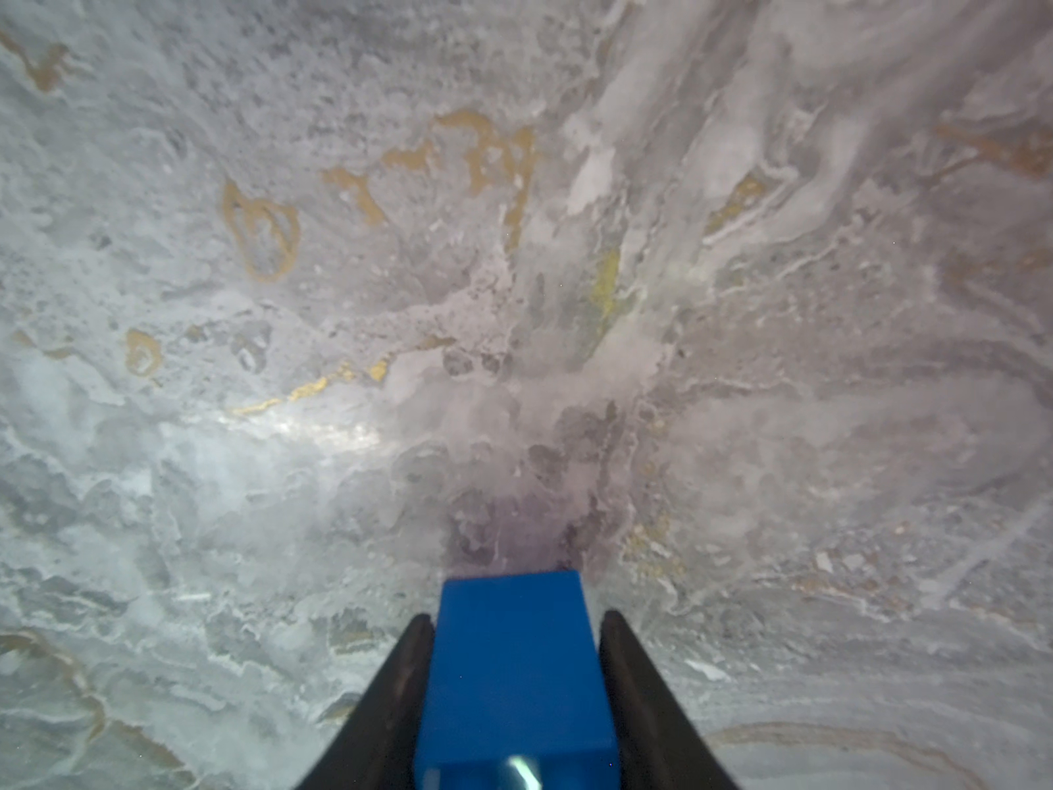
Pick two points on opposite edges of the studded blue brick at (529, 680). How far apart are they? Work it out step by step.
Actual size: about 3.0 cm
Edges: (428, 680), (602, 680)
Size in pixels = 602 - 428 = 174 px
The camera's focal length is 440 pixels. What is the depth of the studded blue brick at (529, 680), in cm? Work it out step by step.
Depth = focal length * actual size / size in pixels = 440 * 3.0 / 174 = 7.6 cm
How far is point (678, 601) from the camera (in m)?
0.107
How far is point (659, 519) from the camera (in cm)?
10.1
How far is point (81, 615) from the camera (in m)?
0.104
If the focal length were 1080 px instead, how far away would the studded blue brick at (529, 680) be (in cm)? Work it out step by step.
Depth = focal length * actual size / size in pixels = 1080 * 3.0 / 174 = 18.6 cm
